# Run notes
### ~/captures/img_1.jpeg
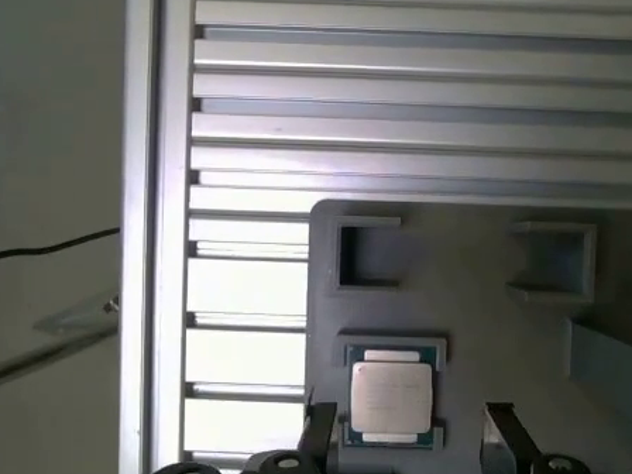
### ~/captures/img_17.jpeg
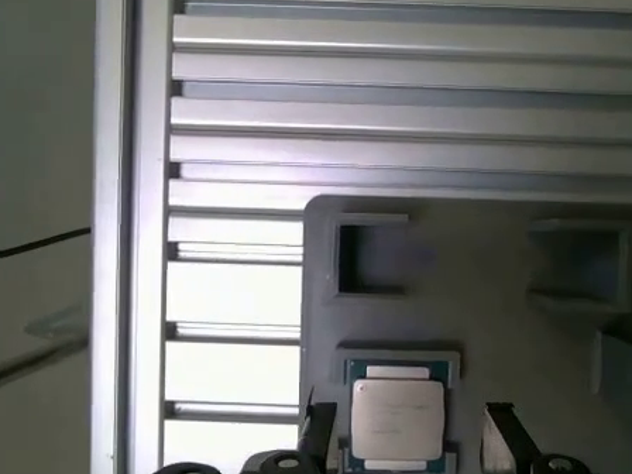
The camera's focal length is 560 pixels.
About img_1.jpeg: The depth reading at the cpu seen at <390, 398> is 285 mm.
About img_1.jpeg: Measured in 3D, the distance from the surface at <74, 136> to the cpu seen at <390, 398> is 1097 mm.
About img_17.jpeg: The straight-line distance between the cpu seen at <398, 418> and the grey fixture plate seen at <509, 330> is 67 mm.
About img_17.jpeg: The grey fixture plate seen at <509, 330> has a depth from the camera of 259 mm.
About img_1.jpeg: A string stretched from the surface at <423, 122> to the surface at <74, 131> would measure 1063 mm.
